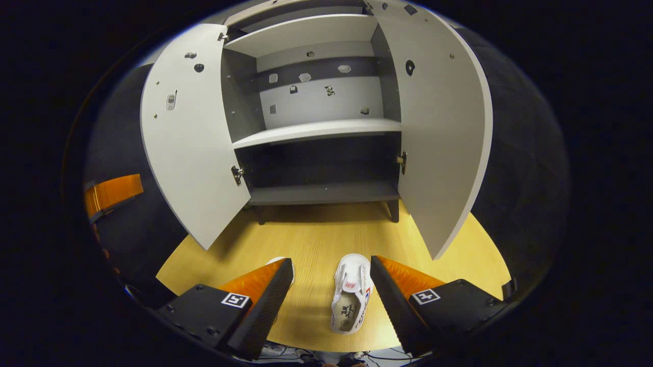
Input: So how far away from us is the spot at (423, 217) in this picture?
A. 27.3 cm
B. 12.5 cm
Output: A
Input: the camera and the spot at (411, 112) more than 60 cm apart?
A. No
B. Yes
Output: A
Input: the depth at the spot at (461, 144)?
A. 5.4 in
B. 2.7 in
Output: A
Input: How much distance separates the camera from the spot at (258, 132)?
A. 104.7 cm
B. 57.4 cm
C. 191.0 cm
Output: B
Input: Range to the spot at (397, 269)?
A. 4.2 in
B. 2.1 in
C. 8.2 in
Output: A
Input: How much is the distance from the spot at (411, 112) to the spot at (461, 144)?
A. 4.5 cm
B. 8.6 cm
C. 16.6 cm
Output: C
